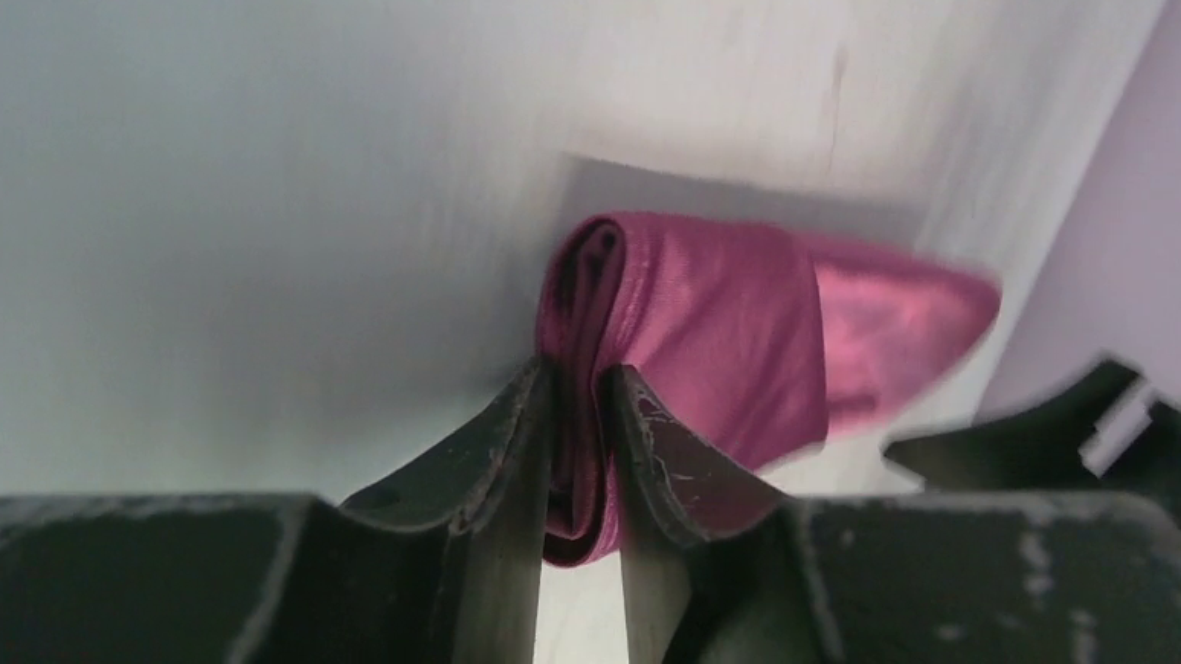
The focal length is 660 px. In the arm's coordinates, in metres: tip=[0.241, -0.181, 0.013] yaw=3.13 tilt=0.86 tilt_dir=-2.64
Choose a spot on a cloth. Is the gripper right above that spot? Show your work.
Cloth: pixel (785, 328)
Spot straight below the gripper: (573, 378)
Gap right in the image ≈ 0.081 m
Gap up in the image ≈ -0.018 m (measured parallel to the ground, though from here the point appears above the landing spot)
Image right, in the arm's axes = (cos(yaw), sin(yaw)) = (cos(3.13), sin(3.13)) = (-1.000, 0.012)
Image up, in the arm's axes = (-sin(yaw), cos(yaw)) = (-0.012, -1.000)
Move = gap right × image right + gap up × image up = 0.081 × (-1.000, 0.012) + (-0.018) × (-0.012, -1.000) = (-0.081, 0.019) m
New position = tip + move = (0.241, -0.181) + (-0.081, 0.019) = (0.160, -0.162) m
Distance to move = √((-0.081)² + 0.019²) = 0.083 m
Lined up (within 0.02 m)? 0.083 ≥ 0.02, so no
